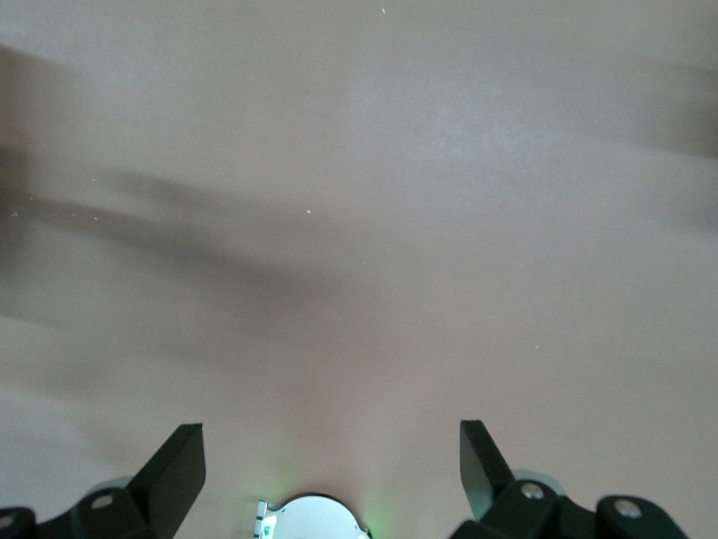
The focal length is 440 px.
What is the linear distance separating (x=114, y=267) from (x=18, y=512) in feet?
2.07

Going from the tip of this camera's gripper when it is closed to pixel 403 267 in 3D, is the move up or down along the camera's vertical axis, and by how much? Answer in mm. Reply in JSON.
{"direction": "up", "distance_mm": 65}

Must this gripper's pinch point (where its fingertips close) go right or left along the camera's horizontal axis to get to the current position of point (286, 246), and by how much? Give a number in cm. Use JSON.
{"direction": "left", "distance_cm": 9.8}

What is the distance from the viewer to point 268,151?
1.955 feet

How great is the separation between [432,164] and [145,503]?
0.54 meters

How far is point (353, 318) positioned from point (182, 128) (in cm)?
36.0

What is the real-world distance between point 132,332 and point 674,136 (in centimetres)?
82.1

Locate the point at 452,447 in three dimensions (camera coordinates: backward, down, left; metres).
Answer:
(-0.691, 0.282, -0.145)

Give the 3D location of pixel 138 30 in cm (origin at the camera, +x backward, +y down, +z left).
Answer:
(-56.7, -31.7, 29.5)

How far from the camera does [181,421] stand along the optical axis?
712 millimetres

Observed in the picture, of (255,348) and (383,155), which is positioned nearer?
(383,155)

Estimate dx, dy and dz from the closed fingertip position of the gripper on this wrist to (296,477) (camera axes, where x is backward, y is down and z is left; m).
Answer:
(-0.561, 0.287, 0.098)

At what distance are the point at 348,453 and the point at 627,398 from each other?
441 mm

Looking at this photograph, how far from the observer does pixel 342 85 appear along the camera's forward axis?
0.57m

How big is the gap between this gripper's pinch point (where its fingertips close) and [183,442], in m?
0.05

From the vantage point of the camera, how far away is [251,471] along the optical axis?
0.73m

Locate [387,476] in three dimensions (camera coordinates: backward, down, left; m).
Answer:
(-0.713, 0.339, -0.043)

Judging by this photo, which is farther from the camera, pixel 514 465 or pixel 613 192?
pixel 514 465

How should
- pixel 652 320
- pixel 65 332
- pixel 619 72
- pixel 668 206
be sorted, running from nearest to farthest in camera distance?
1. pixel 619 72
2. pixel 668 206
3. pixel 652 320
4. pixel 65 332

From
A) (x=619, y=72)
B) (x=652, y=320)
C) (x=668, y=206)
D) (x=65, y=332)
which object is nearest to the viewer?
(x=619, y=72)

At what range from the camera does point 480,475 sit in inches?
4.90

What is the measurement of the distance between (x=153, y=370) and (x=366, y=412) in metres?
0.35

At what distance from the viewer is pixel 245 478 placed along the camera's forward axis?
2.403ft

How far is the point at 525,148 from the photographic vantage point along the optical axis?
0.57 m

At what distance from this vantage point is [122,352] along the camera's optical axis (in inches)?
27.03

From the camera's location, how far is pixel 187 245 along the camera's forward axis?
63.6 centimetres
